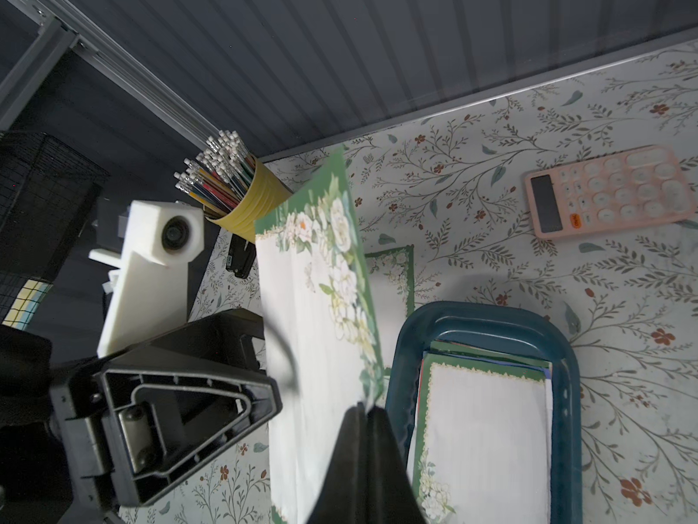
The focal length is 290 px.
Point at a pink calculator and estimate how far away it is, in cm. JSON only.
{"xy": [610, 194], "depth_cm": 32.3}
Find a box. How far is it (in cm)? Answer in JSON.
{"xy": [484, 317], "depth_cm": 30.8}
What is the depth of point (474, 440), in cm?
29.9
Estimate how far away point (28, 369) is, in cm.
15.7
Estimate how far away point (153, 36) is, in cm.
51.9
